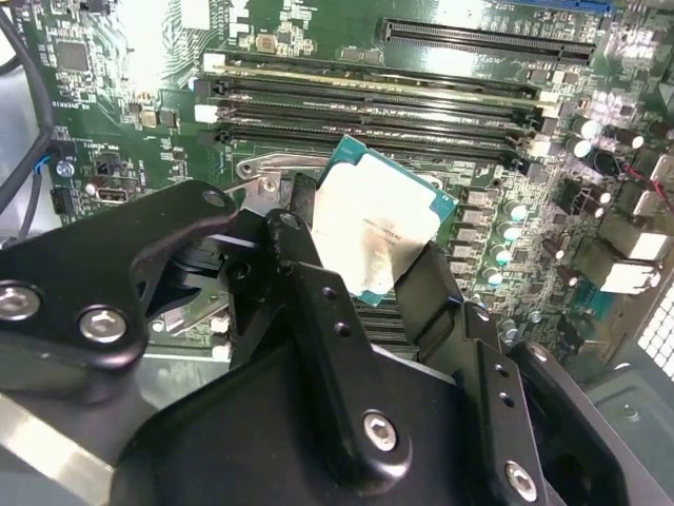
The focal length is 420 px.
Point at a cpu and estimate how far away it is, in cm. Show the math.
Location: (380, 221)
Opposite edges: (316, 193), (417, 254)
Size in the image = sqrt((417 - 316)**2 + (254 - 193)**2) = 118 px
Physical size ~ 4.1 cm
Depth = focal length * physical size / size in the image = 420 * 4.1 / 118 = 14.6 cm
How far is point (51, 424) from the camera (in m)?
0.054
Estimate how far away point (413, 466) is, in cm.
6.8
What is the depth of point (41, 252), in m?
0.066
